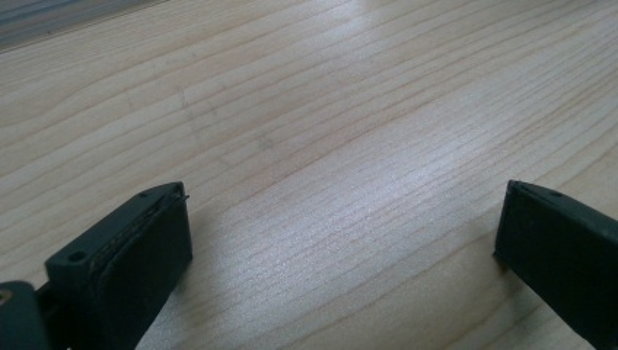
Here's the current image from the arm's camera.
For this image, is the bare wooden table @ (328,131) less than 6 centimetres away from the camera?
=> No
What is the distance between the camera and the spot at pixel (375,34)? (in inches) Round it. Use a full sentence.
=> The camera sees the spot at pixel (375,34) at a depth of 5 inches.
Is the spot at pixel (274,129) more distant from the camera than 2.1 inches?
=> Yes
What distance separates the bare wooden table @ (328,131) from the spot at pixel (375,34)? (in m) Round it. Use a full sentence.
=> distance from the bare wooden table @ (328,131) to the spot at pixel (375,34) is roughly 0.05 metres
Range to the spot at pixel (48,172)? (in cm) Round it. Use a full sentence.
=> Relative to the camera, the spot at pixel (48,172) sits at a depth of 11 centimetres.
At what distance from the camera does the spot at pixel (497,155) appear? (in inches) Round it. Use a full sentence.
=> In camera coordinates, the spot at pixel (497,155) has a depth of 4 inches.
